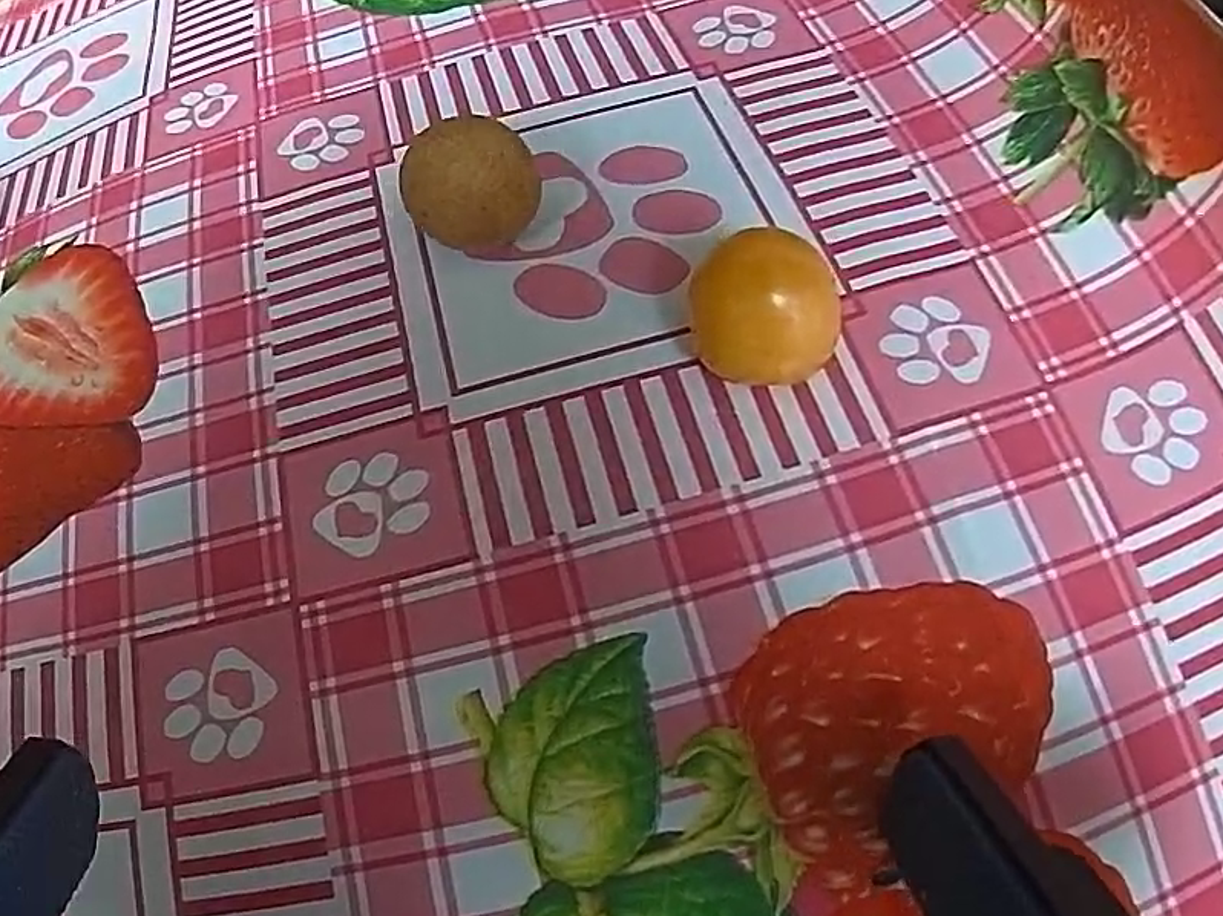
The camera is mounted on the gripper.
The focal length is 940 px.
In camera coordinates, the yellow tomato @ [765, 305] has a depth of 133 mm.
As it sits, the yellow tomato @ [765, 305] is 19 mm tall.
